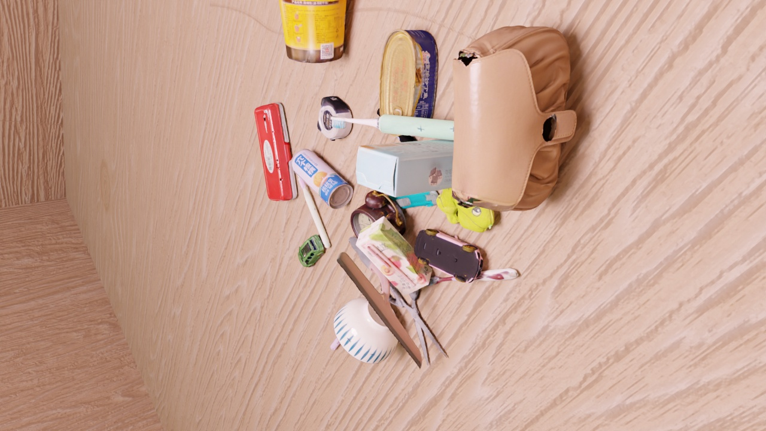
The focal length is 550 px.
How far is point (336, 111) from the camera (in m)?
0.941
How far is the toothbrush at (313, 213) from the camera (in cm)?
108.6
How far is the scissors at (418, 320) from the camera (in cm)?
91.6
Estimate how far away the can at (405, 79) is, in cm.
78.8
